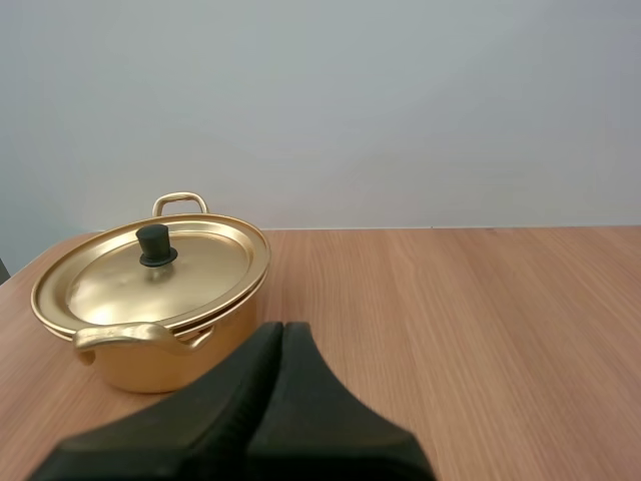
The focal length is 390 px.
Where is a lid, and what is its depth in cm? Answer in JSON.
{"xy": [170, 271], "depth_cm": 29.0}
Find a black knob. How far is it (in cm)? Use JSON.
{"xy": [152, 235], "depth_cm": 28.3}
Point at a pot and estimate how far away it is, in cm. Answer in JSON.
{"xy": [152, 301], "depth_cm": 26.0}
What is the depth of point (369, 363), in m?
0.304
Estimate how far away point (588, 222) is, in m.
0.498
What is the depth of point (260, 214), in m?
0.501
